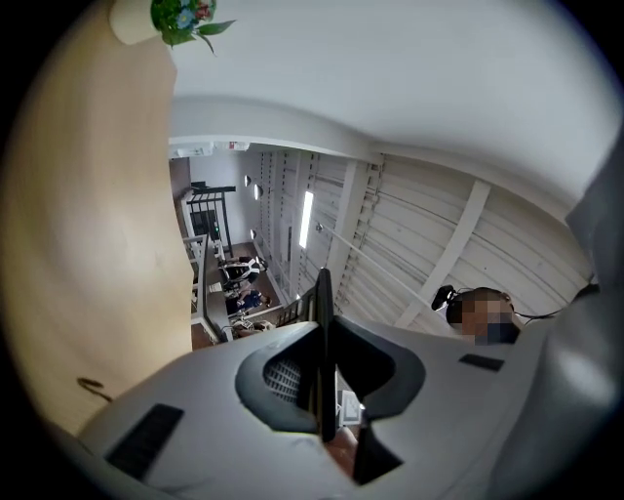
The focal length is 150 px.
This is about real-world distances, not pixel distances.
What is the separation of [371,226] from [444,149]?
1479 millimetres

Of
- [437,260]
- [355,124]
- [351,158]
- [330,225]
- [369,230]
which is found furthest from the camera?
[330,225]

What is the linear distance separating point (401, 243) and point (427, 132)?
143.6 centimetres

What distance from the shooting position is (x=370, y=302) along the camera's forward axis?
2.516 metres

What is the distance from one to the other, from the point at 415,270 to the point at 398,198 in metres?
1.010

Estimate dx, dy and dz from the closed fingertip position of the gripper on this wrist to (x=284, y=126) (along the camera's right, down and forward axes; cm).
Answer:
(-32.8, -102.8, 88.6)

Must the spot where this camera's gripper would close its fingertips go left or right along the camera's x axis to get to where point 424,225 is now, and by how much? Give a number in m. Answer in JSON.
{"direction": "right", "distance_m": 1.246}

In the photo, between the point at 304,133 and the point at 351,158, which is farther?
the point at 351,158

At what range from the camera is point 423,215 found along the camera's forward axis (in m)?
1.596

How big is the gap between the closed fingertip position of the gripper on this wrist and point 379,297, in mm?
2555

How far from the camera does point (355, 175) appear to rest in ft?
6.481

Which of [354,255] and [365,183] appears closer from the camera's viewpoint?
[365,183]

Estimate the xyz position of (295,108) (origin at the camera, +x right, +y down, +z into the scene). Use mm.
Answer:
(-214, -1065, 897)

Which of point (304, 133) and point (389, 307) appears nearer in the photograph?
point (304, 133)

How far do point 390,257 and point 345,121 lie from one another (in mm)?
1824

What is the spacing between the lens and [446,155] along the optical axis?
0.957 meters

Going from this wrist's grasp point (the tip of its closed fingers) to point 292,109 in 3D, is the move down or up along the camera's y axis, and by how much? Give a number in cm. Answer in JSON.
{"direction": "up", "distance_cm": 113.0}

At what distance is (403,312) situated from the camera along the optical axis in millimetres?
1970

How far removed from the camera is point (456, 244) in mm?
1126

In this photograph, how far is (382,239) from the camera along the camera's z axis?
7.107ft

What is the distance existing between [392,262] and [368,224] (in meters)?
0.722

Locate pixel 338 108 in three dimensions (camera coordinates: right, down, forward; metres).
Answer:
(0.111, -0.973, 0.826)

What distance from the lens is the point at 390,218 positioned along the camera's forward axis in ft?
6.544

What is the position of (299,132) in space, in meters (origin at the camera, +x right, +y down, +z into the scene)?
(-0.204, -0.982, 1.090)

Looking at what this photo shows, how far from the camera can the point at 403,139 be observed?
3.638 feet

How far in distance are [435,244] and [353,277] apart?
1.613 meters

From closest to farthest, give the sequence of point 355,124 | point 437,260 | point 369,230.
1. point 355,124
2. point 437,260
3. point 369,230
